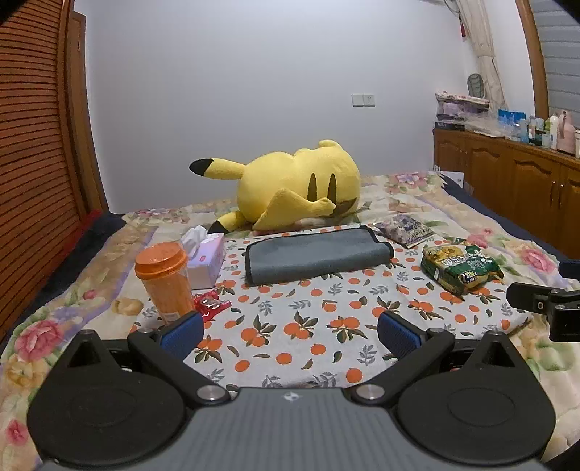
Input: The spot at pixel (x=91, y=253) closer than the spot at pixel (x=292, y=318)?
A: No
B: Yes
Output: A
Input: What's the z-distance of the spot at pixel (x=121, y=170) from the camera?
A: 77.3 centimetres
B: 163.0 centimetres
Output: B
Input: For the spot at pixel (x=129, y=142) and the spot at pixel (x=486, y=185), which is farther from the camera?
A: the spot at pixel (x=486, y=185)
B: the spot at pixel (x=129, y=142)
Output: B
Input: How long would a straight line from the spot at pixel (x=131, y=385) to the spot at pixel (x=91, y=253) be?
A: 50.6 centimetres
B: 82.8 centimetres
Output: B
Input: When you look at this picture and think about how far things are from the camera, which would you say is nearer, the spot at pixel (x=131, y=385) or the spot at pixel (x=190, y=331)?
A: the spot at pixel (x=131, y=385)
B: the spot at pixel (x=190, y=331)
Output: A
